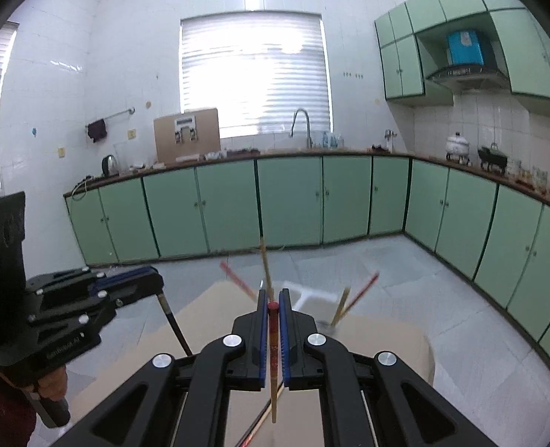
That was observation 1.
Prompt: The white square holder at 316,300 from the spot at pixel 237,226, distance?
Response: 1.40 m.

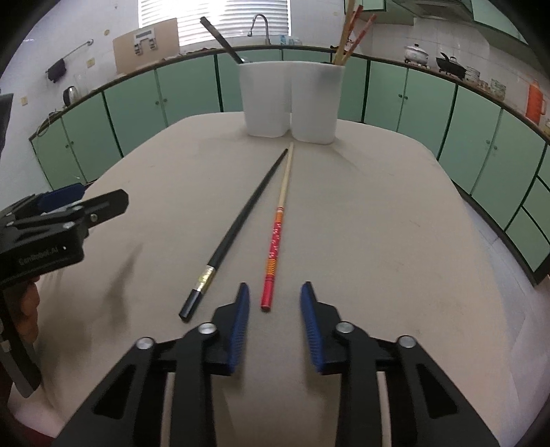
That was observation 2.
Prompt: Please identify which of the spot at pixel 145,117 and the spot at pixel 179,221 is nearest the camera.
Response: The spot at pixel 179,221.

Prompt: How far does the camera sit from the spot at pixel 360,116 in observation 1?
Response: 2.08 m.

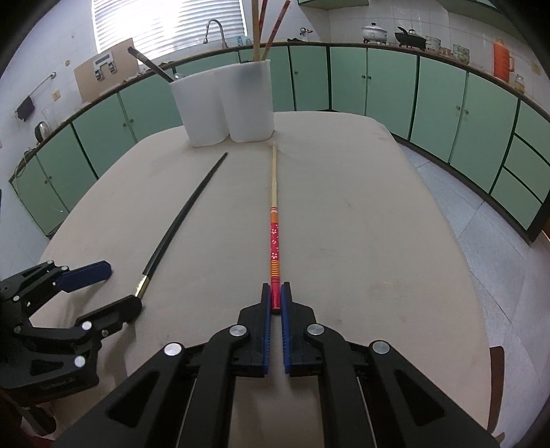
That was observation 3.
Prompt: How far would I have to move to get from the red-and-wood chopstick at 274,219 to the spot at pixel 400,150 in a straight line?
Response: 0.22 m.

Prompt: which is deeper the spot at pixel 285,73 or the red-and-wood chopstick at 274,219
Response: The spot at pixel 285,73.

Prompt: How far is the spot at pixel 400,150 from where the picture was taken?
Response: 0.24 m.

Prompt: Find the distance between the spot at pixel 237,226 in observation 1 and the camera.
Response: 1.72 m.

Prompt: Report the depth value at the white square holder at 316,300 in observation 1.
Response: 0.37 m.

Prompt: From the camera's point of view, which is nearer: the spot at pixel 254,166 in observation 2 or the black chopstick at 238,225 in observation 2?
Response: The black chopstick at 238,225 in observation 2.

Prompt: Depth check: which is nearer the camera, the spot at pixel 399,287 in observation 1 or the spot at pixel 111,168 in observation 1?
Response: The spot at pixel 399,287 in observation 1.

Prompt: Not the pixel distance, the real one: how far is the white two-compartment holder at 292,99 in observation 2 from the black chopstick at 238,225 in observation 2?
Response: 0.20 m.

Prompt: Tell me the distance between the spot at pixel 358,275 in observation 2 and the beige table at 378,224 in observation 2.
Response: 0.06 m.

